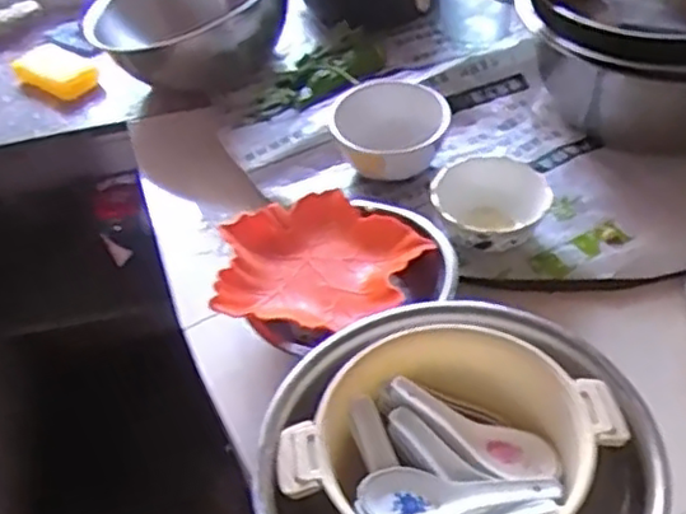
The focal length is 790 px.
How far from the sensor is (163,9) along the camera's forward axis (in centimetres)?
117.7

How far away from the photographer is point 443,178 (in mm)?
795

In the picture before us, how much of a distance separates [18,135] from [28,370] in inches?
15.76

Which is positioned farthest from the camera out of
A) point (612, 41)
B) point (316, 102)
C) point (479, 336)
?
point (316, 102)

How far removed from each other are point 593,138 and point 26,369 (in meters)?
0.924

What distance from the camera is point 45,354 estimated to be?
49.97 inches

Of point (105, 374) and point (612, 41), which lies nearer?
point (612, 41)

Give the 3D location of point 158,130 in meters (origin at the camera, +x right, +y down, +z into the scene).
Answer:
(-0.248, -0.170, 1.083)

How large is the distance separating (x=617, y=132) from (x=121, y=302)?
817mm

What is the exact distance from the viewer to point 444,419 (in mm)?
547

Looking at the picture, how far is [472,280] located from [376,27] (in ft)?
1.896

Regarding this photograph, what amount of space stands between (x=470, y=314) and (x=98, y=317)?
853 mm

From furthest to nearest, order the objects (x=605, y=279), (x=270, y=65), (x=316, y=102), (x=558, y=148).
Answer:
(x=270, y=65) > (x=316, y=102) > (x=558, y=148) > (x=605, y=279)

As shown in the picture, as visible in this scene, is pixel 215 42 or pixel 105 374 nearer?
pixel 215 42

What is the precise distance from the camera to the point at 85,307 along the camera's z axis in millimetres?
1276

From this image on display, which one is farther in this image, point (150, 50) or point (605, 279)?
point (150, 50)

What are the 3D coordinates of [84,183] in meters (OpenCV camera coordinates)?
(-0.471, -0.133, 1.474)

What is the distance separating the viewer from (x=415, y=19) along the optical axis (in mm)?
1179

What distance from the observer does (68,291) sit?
1.258m

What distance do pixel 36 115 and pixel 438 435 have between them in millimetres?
785

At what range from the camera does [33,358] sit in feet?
4.157

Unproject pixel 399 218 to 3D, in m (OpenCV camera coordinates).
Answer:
(0.054, -0.037, 0.753)

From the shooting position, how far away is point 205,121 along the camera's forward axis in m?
1.073
